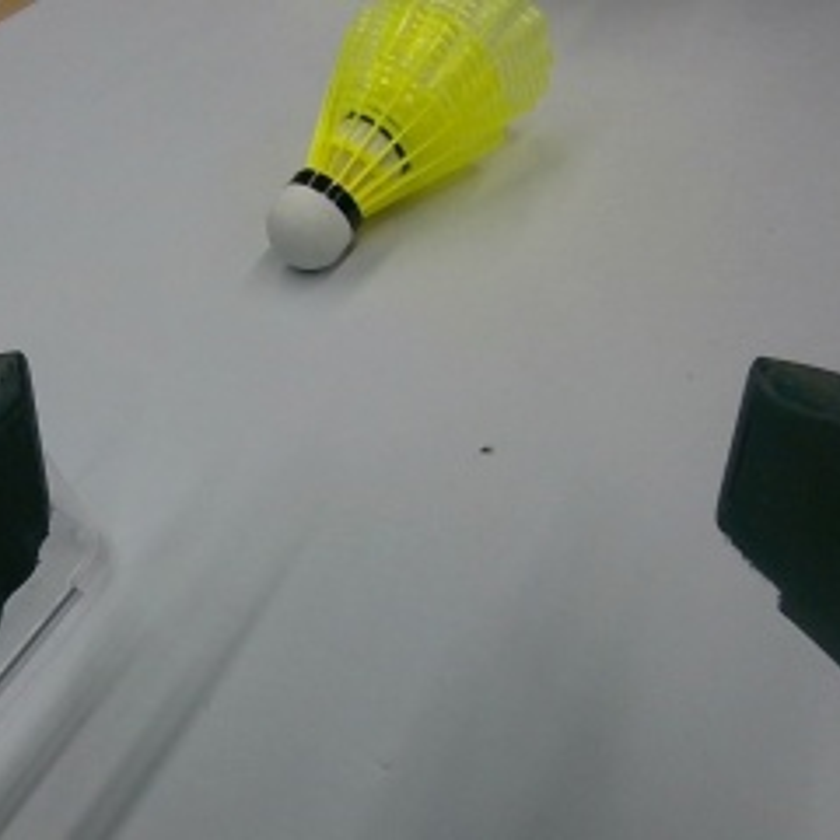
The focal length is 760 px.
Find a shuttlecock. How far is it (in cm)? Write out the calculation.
Location: (446, 61)
Edges: (337, 61), (449, 172)
Size in pixels = √((449 - 337)² + (172 - 61)²) = 158 px
Actual size ≈ 5.0 cm
Distance = focal length · actual size / size in pixels = 760 · 5.0 / 158 = 24.1 cm
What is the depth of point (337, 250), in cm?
24.0
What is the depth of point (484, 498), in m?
0.181
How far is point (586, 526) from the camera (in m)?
0.172
